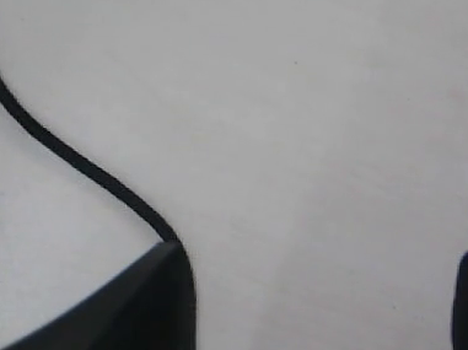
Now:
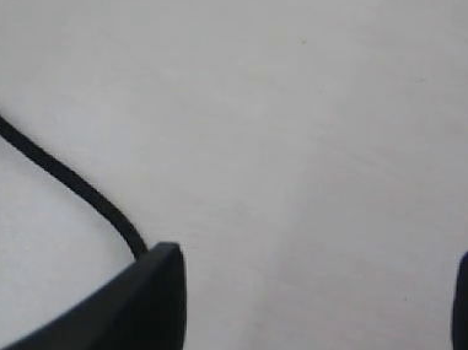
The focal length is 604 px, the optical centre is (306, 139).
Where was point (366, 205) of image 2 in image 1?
[361, 218]
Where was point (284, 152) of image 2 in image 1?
[282, 167]
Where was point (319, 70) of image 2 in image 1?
[317, 88]
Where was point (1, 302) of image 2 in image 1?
[8, 311]
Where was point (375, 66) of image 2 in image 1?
[370, 85]
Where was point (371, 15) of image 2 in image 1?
[366, 36]
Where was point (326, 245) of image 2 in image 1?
[322, 256]
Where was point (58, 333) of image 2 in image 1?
on the gripper
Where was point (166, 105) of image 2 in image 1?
[169, 120]
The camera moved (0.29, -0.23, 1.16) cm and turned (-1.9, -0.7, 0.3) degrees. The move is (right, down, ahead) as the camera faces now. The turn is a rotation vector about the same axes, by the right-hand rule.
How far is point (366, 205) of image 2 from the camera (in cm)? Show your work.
In image 1: (361, 218)
Lens distortion: small
With the camera's turn undone = (361, 218) rotated by (1.9, 0.7, -0.3) degrees = (369, 197)
Disparity in y = 197 - 205 = -8 px, too small to triangulate
Estimated depth ≈ 29.6 cm
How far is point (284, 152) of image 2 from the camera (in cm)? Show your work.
In image 1: (282, 167)
Lens distortion: small
With the camera's turn undone = (282, 167) rotated by (1.9, 0.7, -0.3) degrees = (290, 147)
Disparity in x = 290 - 284 = 6 px, too small to triangulate
Estimated depth ≈ 29.3 cm
